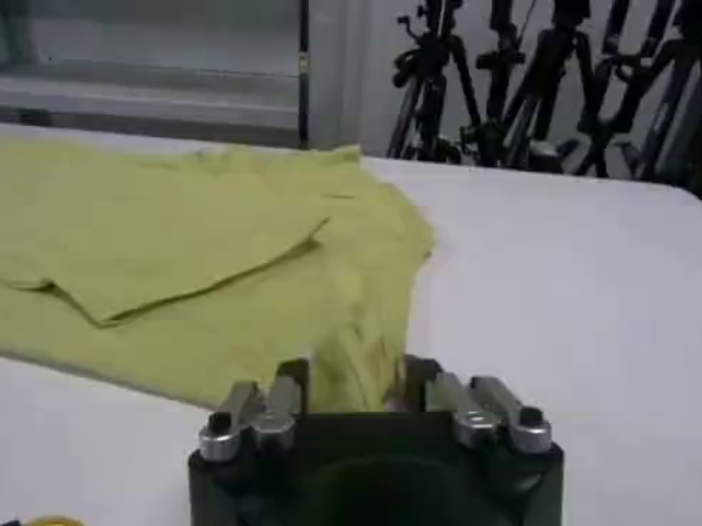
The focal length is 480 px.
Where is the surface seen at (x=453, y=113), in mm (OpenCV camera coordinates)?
(293, -424, 1356)

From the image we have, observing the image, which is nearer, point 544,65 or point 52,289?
point 52,289

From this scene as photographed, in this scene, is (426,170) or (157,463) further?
(426,170)

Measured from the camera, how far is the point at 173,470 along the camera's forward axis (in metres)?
0.19

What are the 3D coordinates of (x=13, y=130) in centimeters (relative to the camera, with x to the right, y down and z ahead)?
(-40.8, -16.0, 56.8)

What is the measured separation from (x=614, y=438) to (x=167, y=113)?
1047 millimetres

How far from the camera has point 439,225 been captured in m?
0.41

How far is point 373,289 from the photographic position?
0.30 meters

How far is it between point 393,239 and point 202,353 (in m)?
0.18

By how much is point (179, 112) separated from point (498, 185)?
782 mm

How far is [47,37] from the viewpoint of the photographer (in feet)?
4.45

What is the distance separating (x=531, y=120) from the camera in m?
1.08

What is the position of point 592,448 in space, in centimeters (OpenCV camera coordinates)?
(10.7, 8.2, 20.7)

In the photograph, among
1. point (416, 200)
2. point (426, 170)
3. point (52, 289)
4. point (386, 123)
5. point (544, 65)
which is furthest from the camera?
point (386, 123)

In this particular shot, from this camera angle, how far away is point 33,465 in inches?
7.27

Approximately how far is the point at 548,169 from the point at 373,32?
641mm

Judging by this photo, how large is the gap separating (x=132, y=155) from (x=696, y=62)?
3.775 feet

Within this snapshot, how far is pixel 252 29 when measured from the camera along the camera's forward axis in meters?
1.27

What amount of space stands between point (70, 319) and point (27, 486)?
10.9 cm

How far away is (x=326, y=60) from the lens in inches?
51.07

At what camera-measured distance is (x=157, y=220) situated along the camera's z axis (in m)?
0.38

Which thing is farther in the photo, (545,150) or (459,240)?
(545,150)

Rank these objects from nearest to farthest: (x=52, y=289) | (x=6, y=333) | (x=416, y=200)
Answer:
(x=6, y=333) < (x=52, y=289) < (x=416, y=200)
